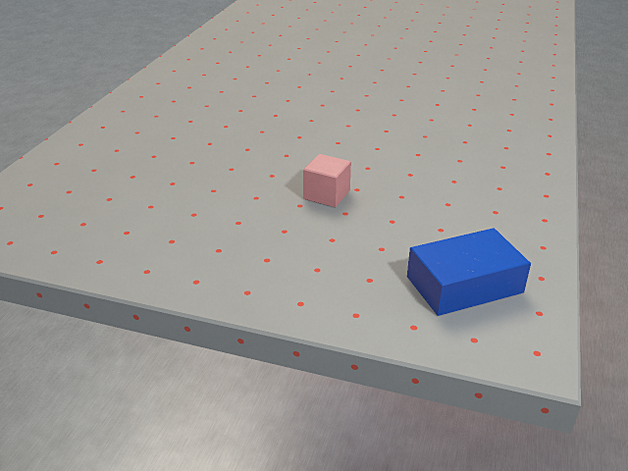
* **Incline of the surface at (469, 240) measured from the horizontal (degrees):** 0 deg
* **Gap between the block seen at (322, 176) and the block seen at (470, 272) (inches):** 4.2 in
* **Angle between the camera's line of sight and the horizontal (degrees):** 35 deg
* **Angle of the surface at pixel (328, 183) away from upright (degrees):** 0 deg
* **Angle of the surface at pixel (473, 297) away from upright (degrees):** 0 deg
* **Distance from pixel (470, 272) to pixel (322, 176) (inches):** 6.5 in
